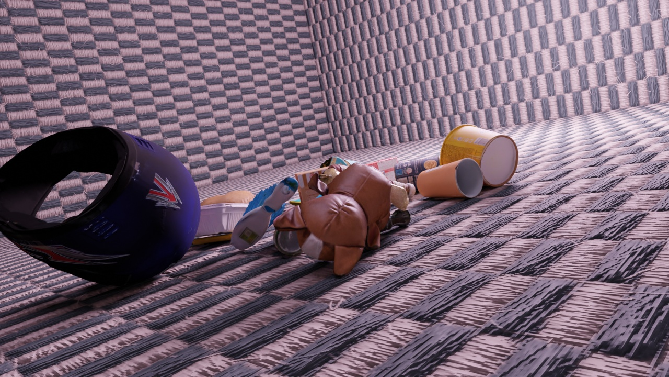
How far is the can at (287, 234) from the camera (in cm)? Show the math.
Opposite edges: (289, 208), (291, 255)
Actual span ~ 8.2 cm
Span in the image = sqrt((291 - 289)**2 + (255 - 208)**2) = 47 px
Focal length ~ 480 px
Depth = focal length * actual span / span in the image = 480 * 8.2 / 47 = 83.7 cm
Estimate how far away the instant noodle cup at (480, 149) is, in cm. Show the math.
Opposite edges: (442, 143), (516, 167)
Actual span ~ 16.6 cm
Span in the image = sqrt((516 - 442)**2 + (167 - 143)**2) = 78 px
Depth = focal length * actual span / span in the image = 480 * 16.6 / 78 = 102.2 cm
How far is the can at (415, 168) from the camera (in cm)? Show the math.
Opposite edges: (395, 173), (439, 164)
Actual span ~ 10.8 cm
Span in the image = sqrt((439 - 395)**2 + (173 - 164)**2) = 45 px
Depth = focal length * actual span / span in the image = 480 * 10.8 / 45 = 115.2 cm
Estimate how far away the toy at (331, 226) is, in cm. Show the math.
Opposite edges: (379, 170), (306, 254)
Actual span ~ 16.0 cm
Span in the image = sqrt((379 - 306)**2 + (254 - 170)**2) = 111 px
Depth = focal length * actual span / span in the image = 480 * 16.0 / 111 = 69.2 cm
